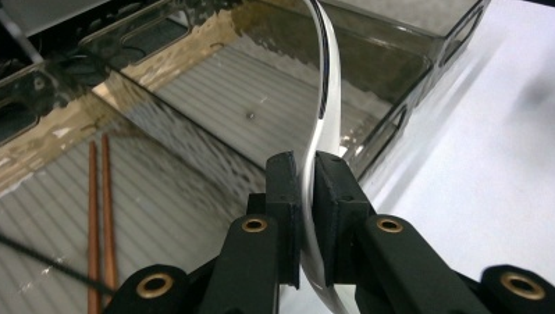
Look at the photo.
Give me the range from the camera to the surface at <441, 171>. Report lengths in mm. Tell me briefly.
It's about 254 mm away.
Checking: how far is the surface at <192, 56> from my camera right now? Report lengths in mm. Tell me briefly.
Maybe 360 mm.
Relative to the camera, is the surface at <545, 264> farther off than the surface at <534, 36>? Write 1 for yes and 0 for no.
0
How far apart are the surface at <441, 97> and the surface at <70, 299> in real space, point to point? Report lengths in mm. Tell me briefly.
Roughly 362 mm in a straight line.
